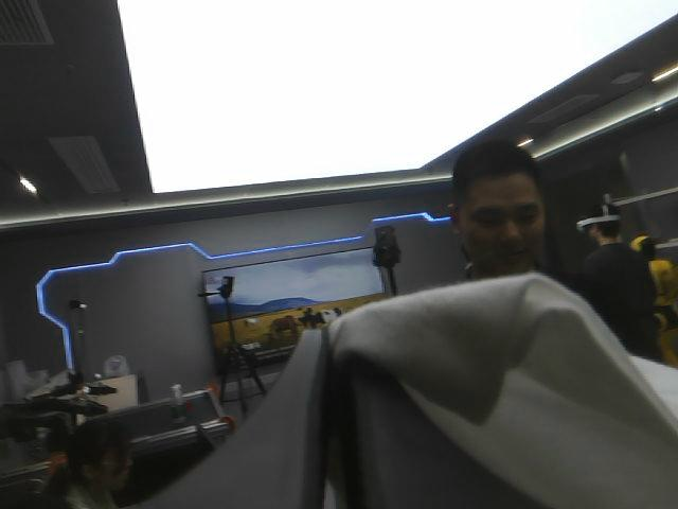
Is the spot at pixel column 340, row 295 or the spot at pixel column 364, row 361 the nearer one? Answer in a sentence. Answer: The closer one is the spot at pixel column 364, row 361.
Please report the distance between the lens and the spot at pixel column 184, row 293. Roughly is fine. Tell me briefly. Answer: About 463cm from the camera.
please estimate depth for the spot at pixel column 340, row 360
Roughly is fine. Answer in a sentence. Answer: It's roughly 10cm from the lens.
I need the depth offset of the spot at pixel column 178, row 375 relative to the spot at pixel column 447, row 463, please. Roughly is fine. Tell me briefly. Answer: by 419cm
